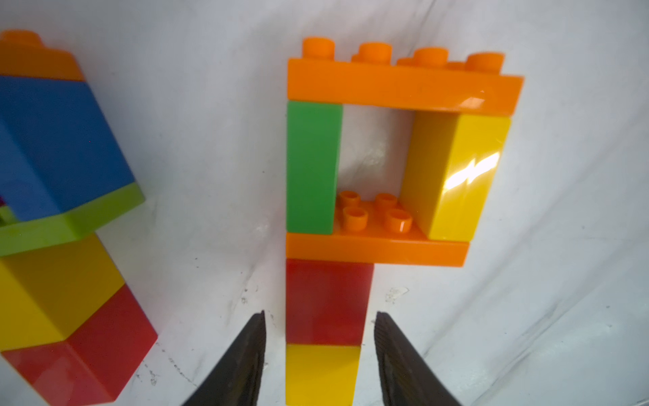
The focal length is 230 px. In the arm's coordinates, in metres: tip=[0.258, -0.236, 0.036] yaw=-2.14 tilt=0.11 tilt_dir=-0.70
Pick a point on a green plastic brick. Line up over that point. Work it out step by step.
Green plastic brick: at (66, 227)
Spot straight below the gripper: (321, 326)
Offset right in the picture ≈ -0.085 m
Offset up in the picture ≈ 0.045 m
Picture right, in the arm's axes = (cos(yaw), sin(yaw)) = (cos(-2.14), sin(-2.14)) = (-0.539, -0.842)
Picture up, in the arm's axes = (-sin(yaw), cos(yaw)) = (0.842, -0.539)
Move = offset right × picture right + offset up × picture up = -0.085 × (-0.539, -0.842) + 0.045 × (0.842, -0.539) = (0.084, 0.047) m
Goal = tip + move = (0.258, -0.236) + (0.084, 0.047) = (0.342, -0.189) m
Distance to move = √(0.084² + 0.047²) = 0.096 m
Lined up already (within 0.02 m)? 0.096 ≥ 0.02, so no
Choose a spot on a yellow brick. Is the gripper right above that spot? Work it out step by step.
Yellow brick: at (321, 367)
Spot straight below the gripper: (321, 326)
Offset right in the picture ≈ -0.001 m
Offset up in the picture ≈ -0.019 m
Picture right, in the arm's axes = (cos(yaw), sin(yaw)) = (cos(-2.14), sin(-2.14)) = (-0.539, -0.842)
Picture up, in the arm's axes = (-sin(yaw), cos(yaw)) = (0.842, -0.539)
Move = offset right × picture right + offset up × picture up = -0.001 × (-0.539, -0.842) + (-0.019) × (0.842, -0.539) = (-0.015, 0.011) m
Goal = tip + move = (0.258, -0.236) + (-0.015, 0.011) = (0.243, -0.225) m
Distance to move = √((-0.015)² + 0.011²) = 0.019 m
Lined up (within 0.02 m)? 0.019 < 0.02, so yes
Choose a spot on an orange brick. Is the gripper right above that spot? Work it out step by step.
Orange brick: at (375, 244)
Spot straight below the gripper: (321, 326)
Offset right in the picture ≈ 0.018 m
Offset up in the picture ≈ 0.038 m
Picture right, in the arm's axes = (cos(yaw), sin(yaw)) = (cos(-2.14), sin(-2.14)) = (-0.539, -0.842)
Picture up, in the arm's axes = (-sin(yaw), cos(yaw)) = (0.842, -0.539)
Move = offset right × picture right + offset up × picture up = 0.018 × (-0.539, -0.842) + 0.038 × (0.842, -0.539) = (0.022, -0.036) m
Goal = tip + move = (0.258, -0.236) + (0.022, -0.036) = (0.280, -0.272) m
Distance to move = √(0.022² + (-0.036)²) = 0.042 m
Lined up (within 0.02 m)? 0.042 ≥ 0.02, so no
